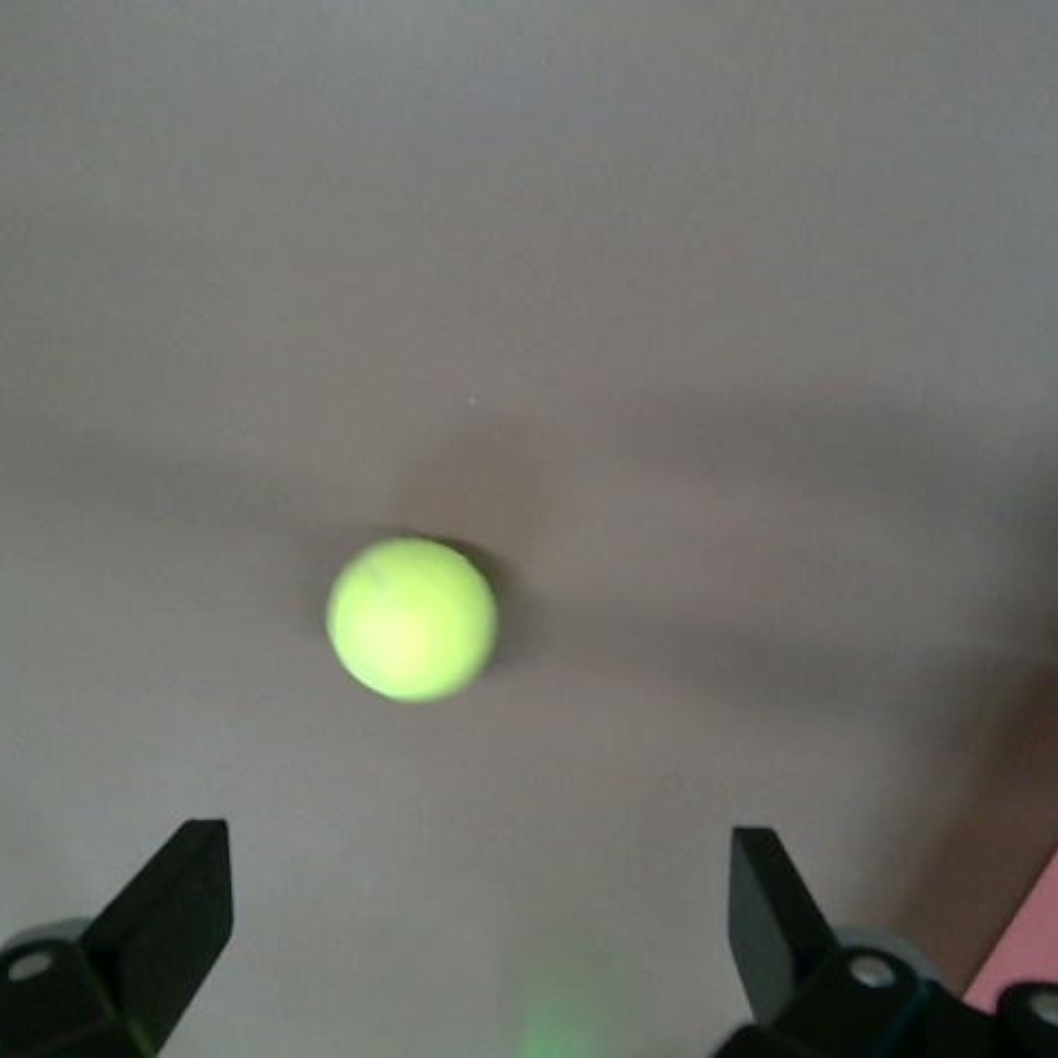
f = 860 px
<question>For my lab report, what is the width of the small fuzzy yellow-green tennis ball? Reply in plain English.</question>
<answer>A gripper closing on the small fuzzy yellow-green tennis ball needs an opening of about 0.07 m.</answer>
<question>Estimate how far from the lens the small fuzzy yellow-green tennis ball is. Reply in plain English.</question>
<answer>From the viewpoint of this photo, the small fuzzy yellow-green tennis ball is 0.33 m away.</answer>
